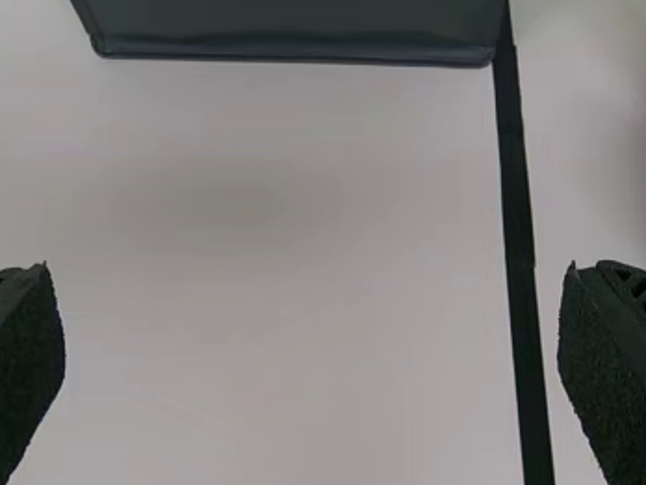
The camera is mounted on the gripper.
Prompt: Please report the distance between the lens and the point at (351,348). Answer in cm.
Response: Around 44.4 centimeters

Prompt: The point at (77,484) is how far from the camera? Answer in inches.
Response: Around 16.4 inches

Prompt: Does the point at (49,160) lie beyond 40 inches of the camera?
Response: No

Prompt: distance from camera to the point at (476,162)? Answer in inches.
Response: Around 19.5 inches

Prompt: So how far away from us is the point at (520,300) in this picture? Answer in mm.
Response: Around 453 millimeters

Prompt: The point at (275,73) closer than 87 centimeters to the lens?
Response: Yes

